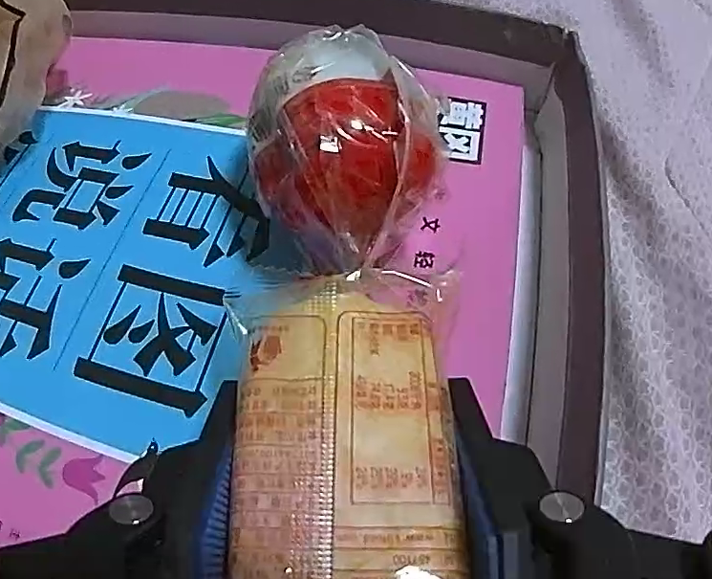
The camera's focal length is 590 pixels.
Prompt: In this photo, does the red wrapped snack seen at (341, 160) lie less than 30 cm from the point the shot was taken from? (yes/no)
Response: yes

